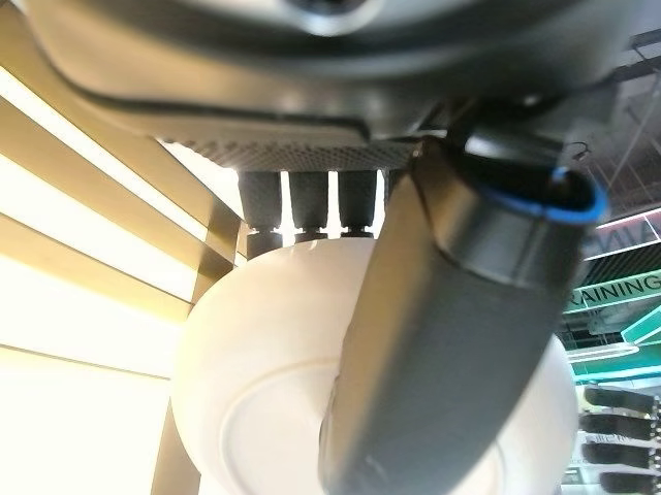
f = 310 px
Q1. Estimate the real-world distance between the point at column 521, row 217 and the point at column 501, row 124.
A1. ~1.5 centimeters

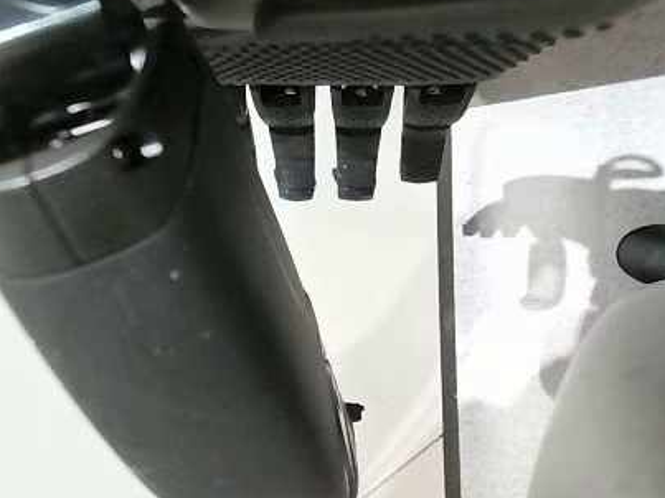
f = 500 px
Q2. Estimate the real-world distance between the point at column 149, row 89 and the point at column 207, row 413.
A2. ~4.5 centimeters

